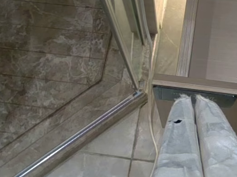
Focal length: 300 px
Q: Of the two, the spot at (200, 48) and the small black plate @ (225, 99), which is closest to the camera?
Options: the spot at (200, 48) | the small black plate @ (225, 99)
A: the small black plate @ (225, 99)
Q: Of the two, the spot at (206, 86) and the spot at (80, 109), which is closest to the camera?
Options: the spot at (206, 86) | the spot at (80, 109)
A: the spot at (206, 86)
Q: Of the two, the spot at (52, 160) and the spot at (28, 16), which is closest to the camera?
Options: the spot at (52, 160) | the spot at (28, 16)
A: the spot at (52, 160)
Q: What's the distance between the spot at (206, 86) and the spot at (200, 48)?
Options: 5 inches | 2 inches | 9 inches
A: 9 inches
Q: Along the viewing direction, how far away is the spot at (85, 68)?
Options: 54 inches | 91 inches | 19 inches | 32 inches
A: 32 inches
